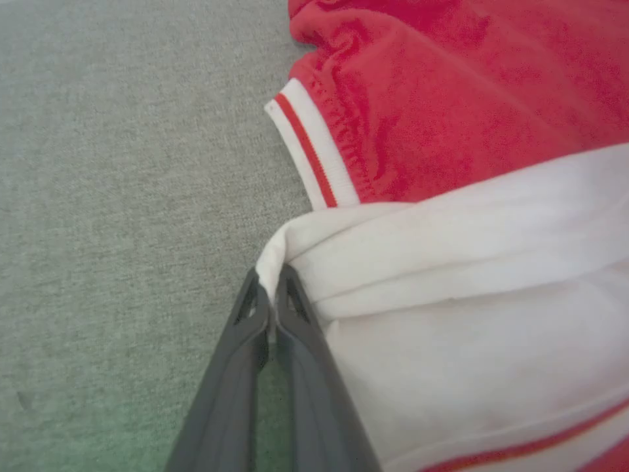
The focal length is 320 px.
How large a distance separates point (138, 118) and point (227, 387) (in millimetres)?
120

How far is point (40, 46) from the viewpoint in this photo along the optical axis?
0.507ft

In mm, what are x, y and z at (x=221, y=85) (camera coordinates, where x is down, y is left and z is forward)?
(-67, 42, 137)

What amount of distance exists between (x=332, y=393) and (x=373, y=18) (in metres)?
0.14

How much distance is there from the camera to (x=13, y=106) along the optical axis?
0.13 metres

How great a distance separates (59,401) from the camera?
0.08 meters

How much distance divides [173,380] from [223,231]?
0.05 meters

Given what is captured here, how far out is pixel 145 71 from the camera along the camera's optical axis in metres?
0.14

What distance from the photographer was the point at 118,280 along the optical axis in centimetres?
9.9

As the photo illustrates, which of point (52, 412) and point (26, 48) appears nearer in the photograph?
point (52, 412)

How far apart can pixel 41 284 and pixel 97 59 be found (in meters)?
0.12

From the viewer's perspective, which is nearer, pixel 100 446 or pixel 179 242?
pixel 100 446

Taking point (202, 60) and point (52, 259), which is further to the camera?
point (202, 60)

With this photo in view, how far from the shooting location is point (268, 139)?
12.3 cm

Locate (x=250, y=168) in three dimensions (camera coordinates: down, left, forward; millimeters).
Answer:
(-25, 24, 118)

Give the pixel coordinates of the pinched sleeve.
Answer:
(455, 288)

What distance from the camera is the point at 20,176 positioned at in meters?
0.12

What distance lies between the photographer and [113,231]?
0.348 feet
